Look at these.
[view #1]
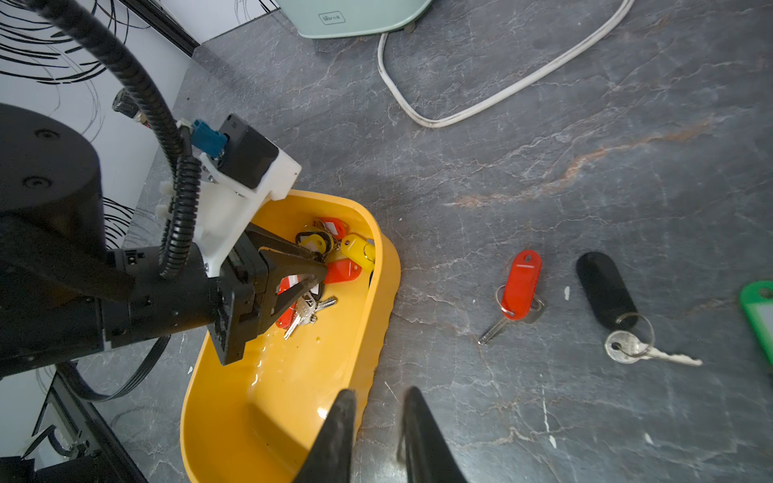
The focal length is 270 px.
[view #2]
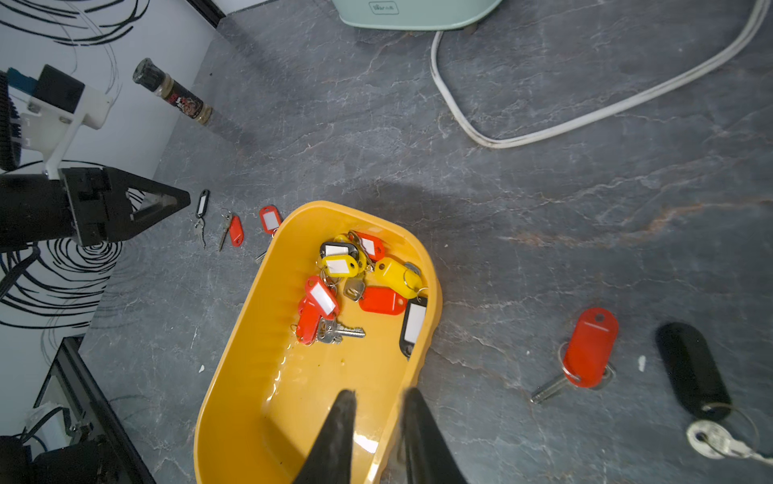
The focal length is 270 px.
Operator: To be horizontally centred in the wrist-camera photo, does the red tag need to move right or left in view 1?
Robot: left
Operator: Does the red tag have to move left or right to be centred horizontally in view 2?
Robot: left
